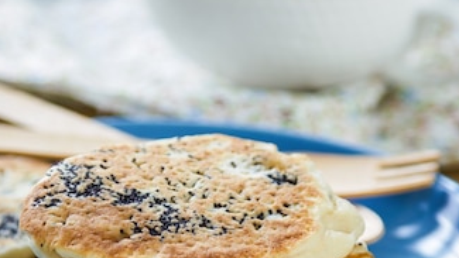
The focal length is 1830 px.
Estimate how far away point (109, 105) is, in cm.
67.2
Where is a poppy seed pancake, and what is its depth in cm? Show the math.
Pixel: (187, 219)
Edges: (20, 222), (362, 224)
Apparent span = sqrt((362 - 20)^2 + (224 - 222)^2) = 342 px
Actual span: about 9.0 cm
Depth = focal length * actual span / apparent span = 1830 * 9.0 / 342 = 48.2 cm
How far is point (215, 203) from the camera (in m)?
0.491
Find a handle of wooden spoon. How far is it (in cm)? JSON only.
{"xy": [26, 109], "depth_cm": 63.5}
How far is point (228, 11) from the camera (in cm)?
66.3
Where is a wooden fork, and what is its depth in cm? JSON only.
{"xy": [65, 145], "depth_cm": 59.6}
